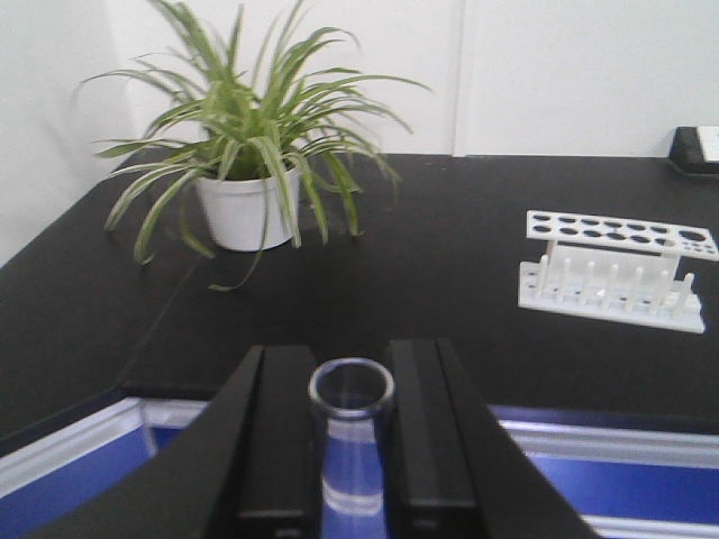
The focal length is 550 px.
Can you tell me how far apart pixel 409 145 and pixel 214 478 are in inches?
46.48

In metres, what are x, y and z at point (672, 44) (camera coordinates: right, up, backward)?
(0.615, 0.386, -1.053)

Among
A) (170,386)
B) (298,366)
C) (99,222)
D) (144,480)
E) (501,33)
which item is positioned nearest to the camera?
(144,480)

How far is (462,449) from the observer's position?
0.276ft

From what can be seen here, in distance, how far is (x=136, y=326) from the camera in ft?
2.31

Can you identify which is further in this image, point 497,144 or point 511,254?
point 497,144

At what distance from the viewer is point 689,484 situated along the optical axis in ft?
2.01

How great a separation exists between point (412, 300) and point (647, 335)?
0.28 meters

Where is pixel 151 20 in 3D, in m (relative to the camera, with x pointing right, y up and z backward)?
(-0.402, 0.465, -1.137)

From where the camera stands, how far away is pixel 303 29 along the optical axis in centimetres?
110.9

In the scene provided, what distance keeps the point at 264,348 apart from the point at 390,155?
112.0cm

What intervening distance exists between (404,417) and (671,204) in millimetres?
1055

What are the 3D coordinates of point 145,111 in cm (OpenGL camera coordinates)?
(-44.9, 30.2, -123.2)

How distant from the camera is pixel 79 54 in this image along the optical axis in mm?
1028

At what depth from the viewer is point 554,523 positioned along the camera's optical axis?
6.6 cm

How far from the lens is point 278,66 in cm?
88.2

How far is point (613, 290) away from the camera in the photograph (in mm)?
728

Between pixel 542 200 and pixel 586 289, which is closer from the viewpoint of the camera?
pixel 586 289

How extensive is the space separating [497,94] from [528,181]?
200 millimetres

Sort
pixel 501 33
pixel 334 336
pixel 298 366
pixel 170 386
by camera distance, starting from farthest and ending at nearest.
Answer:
pixel 501 33 → pixel 334 336 → pixel 170 386 → pixel 298 366

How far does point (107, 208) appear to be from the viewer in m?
1.00

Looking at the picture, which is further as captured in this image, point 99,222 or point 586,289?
point 99,222

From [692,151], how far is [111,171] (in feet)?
3.82
